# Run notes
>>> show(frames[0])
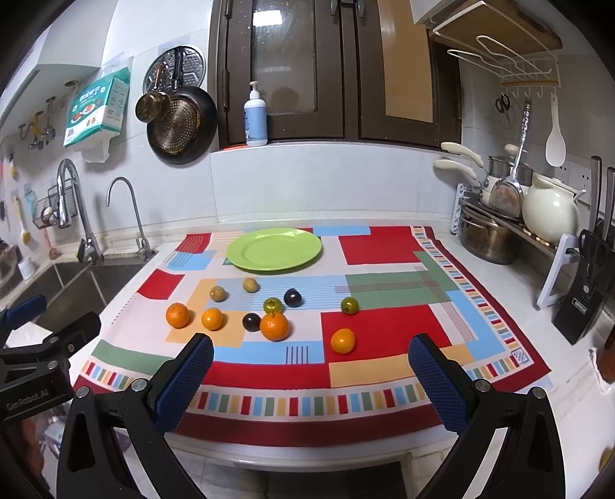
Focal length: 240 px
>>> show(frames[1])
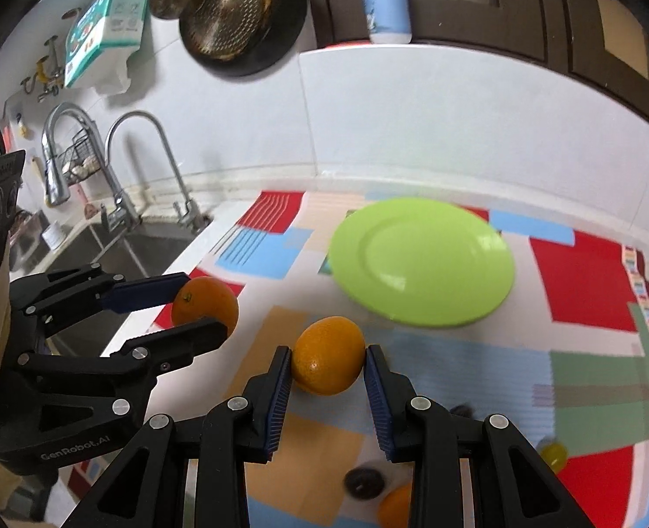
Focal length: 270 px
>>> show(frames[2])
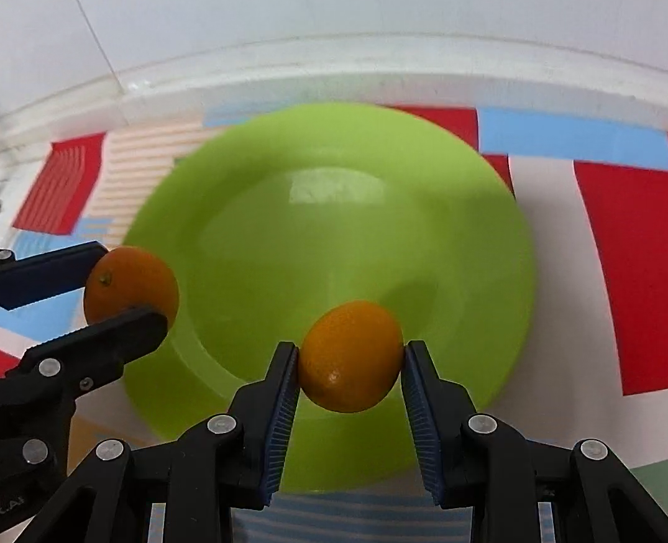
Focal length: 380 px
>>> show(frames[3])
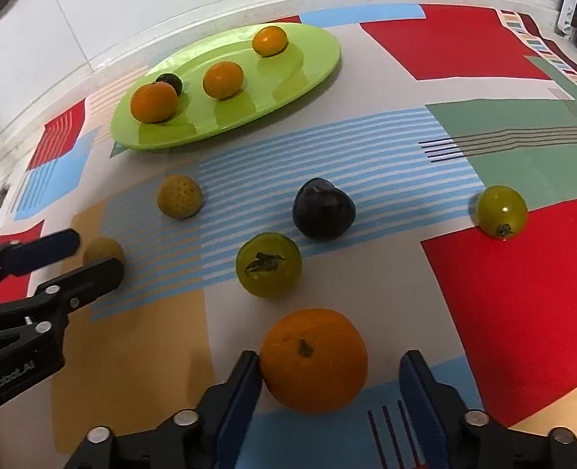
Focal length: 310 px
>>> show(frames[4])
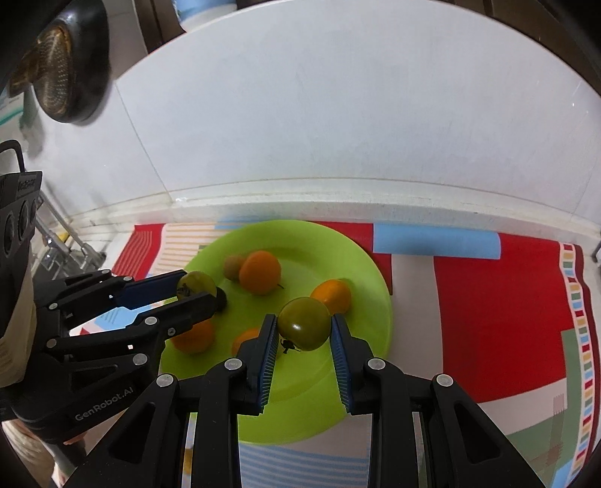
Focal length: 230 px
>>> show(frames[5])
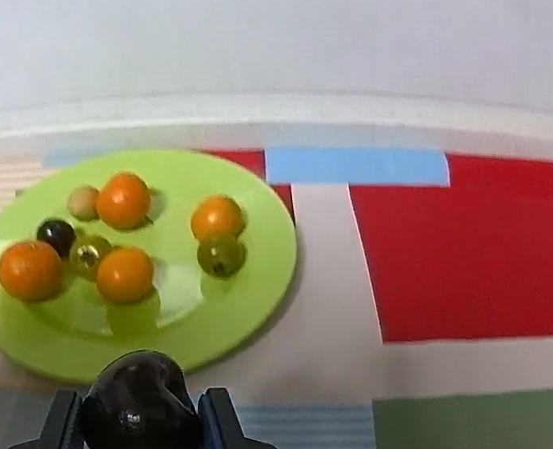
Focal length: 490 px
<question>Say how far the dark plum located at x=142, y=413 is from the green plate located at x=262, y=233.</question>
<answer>roughly 0.230 metres</answer>
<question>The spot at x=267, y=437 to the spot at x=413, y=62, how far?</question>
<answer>roughly 0.300 metres</answer>
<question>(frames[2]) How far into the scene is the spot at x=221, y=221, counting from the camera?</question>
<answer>roughly 0.213 metres</answer>
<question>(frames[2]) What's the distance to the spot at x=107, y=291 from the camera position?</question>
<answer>roughly 0.121 metres</answer>
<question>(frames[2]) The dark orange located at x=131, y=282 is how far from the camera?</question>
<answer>roughly 0.125 metres</answer>
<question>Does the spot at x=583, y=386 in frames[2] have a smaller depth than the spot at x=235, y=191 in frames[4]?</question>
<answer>yes</answer>
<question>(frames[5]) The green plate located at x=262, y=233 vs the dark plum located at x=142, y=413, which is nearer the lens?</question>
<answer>the dark plum</answer>
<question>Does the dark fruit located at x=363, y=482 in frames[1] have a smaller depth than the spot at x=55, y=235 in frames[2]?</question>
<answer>yes</answer>
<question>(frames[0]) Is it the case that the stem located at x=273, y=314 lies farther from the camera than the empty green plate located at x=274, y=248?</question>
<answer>no</answer>
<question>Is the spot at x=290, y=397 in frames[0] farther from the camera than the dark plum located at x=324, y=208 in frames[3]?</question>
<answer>yes</answer>
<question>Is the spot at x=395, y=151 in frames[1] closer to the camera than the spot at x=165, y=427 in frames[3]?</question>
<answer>no</answer>
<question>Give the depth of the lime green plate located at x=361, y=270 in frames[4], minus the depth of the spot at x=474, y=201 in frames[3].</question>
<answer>0.047 metres</answer>
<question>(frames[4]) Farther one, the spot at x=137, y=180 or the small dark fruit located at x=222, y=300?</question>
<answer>the spot at x=137, y=180</answer>
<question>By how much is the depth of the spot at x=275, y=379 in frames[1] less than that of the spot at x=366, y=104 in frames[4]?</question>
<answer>0.072 metres</answer>
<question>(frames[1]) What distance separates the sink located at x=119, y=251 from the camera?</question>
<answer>roughly 0.493 metres</answer>
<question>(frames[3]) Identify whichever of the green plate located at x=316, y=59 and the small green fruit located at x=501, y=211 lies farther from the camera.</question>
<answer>the green plate</answer>
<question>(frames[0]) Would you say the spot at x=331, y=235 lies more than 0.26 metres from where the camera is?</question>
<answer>yes</answer>
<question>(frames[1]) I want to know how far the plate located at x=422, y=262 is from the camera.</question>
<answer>roughly 0.292 metres</answer>
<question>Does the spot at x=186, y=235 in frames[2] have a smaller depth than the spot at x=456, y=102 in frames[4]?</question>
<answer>no</answer>
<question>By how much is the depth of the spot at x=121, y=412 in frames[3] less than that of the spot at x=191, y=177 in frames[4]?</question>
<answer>0.125 metres</answer>
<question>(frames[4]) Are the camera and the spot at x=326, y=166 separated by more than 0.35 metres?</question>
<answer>no</answer>
